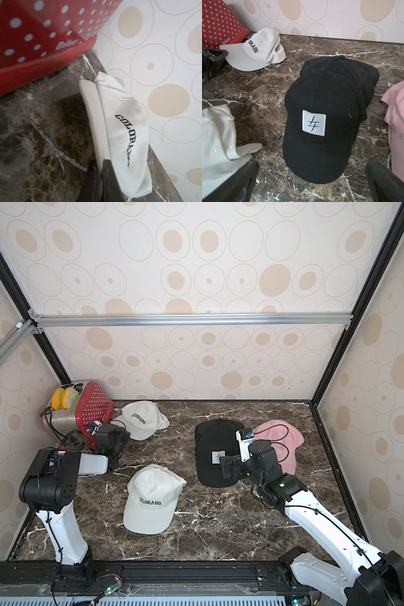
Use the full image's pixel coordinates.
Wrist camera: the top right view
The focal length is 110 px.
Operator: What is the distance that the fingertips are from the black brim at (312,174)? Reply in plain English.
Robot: Straight-line range from the fingertips to the black brim at (312,174): 0.170 m.
